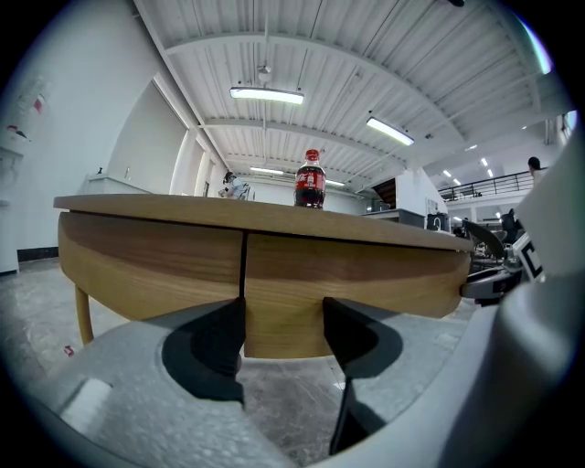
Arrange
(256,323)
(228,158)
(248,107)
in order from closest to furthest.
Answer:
(256,323) → (248,107) → (228,158)

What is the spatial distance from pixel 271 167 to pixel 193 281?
17.448ft

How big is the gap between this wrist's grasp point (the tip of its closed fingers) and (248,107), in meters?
3.497

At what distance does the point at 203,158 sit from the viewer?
3310 mm

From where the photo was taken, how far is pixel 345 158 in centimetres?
385.4

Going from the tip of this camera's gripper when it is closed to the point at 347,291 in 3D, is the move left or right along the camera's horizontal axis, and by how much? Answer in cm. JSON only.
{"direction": "right", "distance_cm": 3.9}

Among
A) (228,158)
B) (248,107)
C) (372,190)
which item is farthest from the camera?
(372,190)

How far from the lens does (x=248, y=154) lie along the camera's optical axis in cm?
415.4

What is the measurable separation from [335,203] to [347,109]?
147.85 inches

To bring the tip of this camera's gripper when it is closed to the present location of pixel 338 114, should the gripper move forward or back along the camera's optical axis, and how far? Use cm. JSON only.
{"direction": "forward", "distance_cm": 211.3}

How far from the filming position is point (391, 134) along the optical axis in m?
1.999

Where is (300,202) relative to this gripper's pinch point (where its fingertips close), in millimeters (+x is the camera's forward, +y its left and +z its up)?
(137, -13, 108)

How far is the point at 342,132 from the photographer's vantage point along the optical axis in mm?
2734

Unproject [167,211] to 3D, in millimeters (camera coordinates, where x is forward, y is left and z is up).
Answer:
(67, 73, 13)

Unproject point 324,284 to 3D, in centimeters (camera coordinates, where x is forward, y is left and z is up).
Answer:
(9.8, -2.6, -3.9)

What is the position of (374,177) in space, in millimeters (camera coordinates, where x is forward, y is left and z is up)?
(4522, -3207, 2062)

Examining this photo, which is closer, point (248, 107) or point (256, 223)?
point (256, 223)

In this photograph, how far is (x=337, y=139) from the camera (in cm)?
285.7

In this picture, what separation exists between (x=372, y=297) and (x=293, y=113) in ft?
11.219

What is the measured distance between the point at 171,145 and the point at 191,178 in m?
1.110

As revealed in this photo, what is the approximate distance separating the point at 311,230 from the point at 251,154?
5.054 metres

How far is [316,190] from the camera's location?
0.788ft

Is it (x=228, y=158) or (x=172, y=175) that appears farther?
(x=228, y=158)

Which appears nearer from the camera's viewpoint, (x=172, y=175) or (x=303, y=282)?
(x=303, y=282)

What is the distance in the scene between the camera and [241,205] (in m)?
0.072

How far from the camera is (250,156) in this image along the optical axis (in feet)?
14.033

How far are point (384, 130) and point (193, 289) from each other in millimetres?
3311
